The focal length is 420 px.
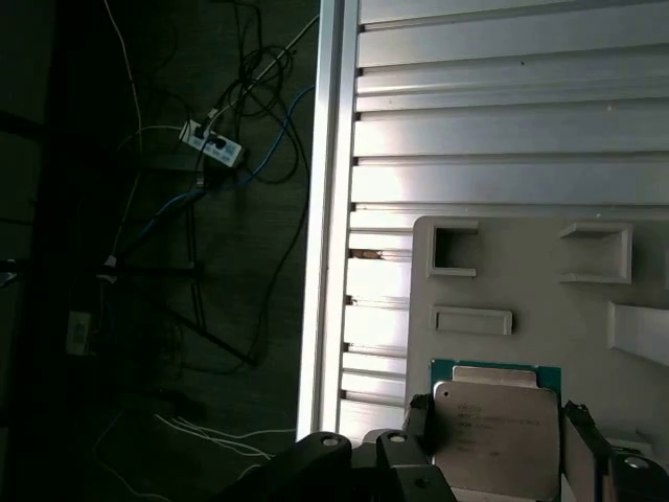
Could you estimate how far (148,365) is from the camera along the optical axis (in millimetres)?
1186

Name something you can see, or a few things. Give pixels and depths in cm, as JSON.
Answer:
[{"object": "cpu", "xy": [497, 433], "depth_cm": 14.3}]

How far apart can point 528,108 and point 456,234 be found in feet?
0.36

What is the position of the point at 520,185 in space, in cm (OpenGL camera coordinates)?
(13.9, 5.5, -30.7)

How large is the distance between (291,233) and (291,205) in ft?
0.25

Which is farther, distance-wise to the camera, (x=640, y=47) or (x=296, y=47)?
(x=296, y=47)

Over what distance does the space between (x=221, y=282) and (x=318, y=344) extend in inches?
33.64

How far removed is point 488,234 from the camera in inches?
11.89

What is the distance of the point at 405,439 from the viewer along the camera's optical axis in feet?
0.38

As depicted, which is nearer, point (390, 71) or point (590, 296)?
point (590, 296)

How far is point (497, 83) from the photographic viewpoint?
31.6 centimetres

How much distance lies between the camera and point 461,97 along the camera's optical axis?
0.32 metres

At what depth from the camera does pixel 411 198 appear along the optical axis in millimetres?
328

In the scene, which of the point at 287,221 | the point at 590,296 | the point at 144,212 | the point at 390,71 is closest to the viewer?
the point at 590,296

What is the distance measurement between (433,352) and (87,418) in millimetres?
1301

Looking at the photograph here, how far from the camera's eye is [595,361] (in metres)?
0.28

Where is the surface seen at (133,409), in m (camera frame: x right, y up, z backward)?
(-0.579, -0.434, -1.190)

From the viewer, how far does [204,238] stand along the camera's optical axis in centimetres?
116.0
